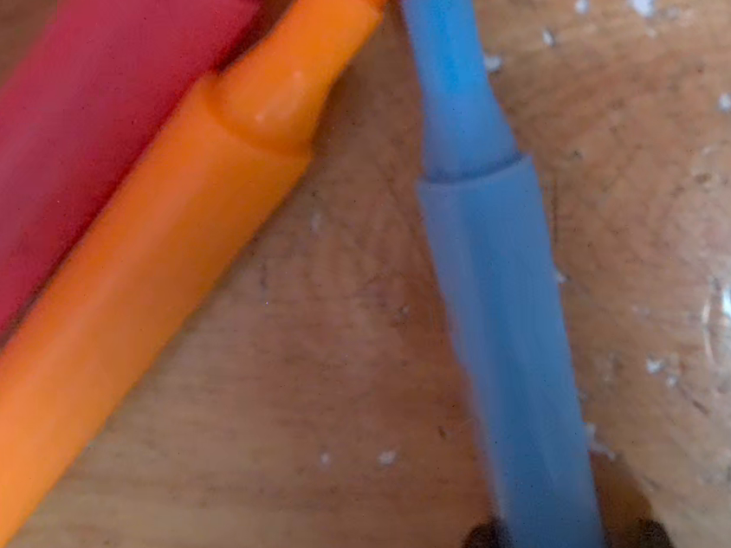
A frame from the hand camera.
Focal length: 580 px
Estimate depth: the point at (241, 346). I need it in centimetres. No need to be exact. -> Around 10 centimetres
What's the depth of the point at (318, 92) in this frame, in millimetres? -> Around 72 millimetres
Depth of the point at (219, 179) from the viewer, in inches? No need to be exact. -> Around 3 inches
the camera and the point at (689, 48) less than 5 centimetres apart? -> No
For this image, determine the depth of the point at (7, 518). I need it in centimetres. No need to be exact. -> Around 11 centimetres
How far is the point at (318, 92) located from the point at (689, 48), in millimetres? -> Around 46 millimetres
